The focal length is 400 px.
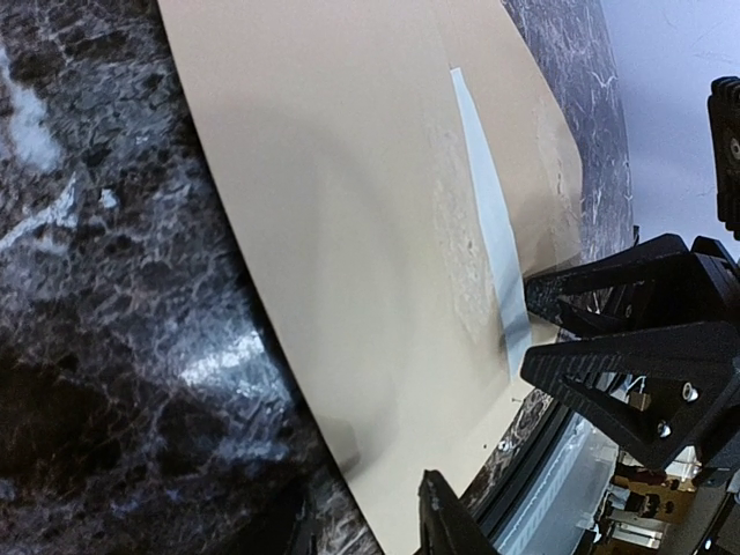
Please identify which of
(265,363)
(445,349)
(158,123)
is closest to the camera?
(158,123)

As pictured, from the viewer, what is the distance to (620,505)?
150.38 inches

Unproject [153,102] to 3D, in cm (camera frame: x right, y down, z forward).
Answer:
(-3.9, -3.3, 6.2)

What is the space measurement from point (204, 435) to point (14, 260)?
0.167ft

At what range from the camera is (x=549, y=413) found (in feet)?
0.783

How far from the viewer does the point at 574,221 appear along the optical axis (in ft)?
0.750

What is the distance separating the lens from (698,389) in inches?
3.86

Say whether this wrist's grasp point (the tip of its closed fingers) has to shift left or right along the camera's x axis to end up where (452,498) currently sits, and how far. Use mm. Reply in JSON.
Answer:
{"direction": "right", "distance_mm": 18}

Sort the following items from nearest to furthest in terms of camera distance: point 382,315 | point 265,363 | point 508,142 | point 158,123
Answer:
point 158,123
point 265,363
point 382,315
point 508,142

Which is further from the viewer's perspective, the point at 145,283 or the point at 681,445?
the point at 681,445

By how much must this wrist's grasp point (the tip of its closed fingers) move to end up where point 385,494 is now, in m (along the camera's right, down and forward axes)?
(0.006, 0.015, 0.022)

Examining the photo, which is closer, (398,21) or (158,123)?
(158,123)

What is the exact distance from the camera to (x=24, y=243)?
49mm

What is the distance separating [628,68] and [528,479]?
1.876ft

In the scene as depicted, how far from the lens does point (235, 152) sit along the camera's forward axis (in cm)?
7.4

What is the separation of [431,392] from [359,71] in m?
0.099

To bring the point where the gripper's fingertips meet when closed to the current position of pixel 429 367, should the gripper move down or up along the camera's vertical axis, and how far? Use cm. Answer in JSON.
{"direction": "up", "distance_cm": 2.6}

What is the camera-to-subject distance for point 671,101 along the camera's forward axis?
0.424 m

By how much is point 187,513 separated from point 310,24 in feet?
0.384

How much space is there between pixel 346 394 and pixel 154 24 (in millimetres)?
96

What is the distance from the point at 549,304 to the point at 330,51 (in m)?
0.140

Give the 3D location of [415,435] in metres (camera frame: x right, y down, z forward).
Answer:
(0.018, 0.050, 0.121)

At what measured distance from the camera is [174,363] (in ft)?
0.230

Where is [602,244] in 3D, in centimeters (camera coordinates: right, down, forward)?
(22.3, -3.2, 31.6)

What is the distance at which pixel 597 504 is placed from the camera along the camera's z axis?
587 mm

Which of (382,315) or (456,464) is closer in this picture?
(382,315)

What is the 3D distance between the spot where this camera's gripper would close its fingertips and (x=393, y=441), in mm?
24
